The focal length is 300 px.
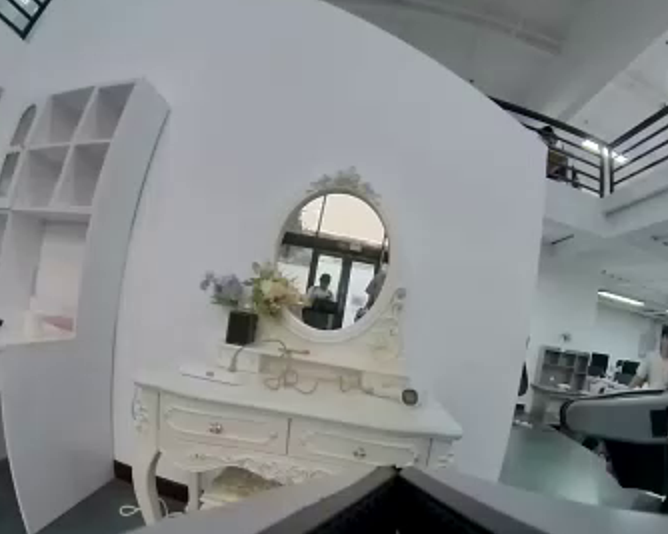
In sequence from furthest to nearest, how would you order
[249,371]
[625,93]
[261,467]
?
[625,93], [249,371], [261,467]

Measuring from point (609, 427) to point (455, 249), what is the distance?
1.171 m

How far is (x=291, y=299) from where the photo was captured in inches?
45.16

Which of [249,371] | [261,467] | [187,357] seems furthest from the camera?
[187,357]

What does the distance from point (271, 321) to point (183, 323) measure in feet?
1.417

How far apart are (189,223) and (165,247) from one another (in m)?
0.161

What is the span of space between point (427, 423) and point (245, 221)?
1.088 metres

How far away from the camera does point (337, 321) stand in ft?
4.116

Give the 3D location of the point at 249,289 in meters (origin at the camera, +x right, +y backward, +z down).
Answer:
(-0.354, -1.269, 0.086)

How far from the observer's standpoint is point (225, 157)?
4.637 ft

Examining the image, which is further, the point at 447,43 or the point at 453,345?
the point at 447,43

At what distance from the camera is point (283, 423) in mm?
796

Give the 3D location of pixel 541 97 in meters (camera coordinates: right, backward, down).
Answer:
(3.093, -3.897, -2.879)

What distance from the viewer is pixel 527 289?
3.952 feet

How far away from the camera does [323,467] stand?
0.757 metres

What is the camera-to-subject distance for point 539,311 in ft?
12.615

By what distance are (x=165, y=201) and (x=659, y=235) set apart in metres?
4.386

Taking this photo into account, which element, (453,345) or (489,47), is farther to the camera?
(489,47)

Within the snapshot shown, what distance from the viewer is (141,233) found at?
1.428 meters

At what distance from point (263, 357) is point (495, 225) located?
1.142 meters

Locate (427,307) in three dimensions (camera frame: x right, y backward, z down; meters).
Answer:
(0.384, -1.201, 0.162)

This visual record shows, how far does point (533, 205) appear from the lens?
1267mm

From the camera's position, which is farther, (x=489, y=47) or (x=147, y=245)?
(x=489, y=47)
